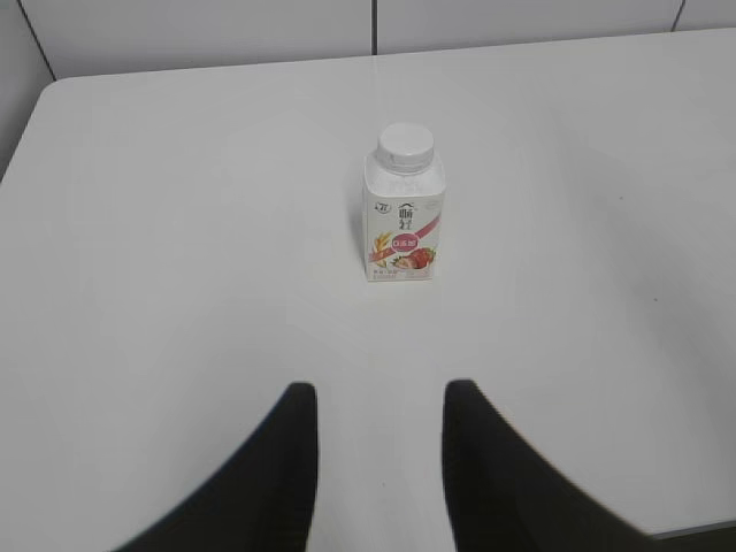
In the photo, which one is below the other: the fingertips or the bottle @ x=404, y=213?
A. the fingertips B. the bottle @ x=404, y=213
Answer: A
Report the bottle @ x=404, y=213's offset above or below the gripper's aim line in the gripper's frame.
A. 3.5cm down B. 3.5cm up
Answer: A
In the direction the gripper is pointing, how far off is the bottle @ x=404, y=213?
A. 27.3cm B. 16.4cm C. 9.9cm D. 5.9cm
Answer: A
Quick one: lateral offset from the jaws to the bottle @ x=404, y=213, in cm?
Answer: 2.0cm to the right
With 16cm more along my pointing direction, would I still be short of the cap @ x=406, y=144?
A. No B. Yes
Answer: B
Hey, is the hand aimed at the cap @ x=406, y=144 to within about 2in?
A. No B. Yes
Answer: B
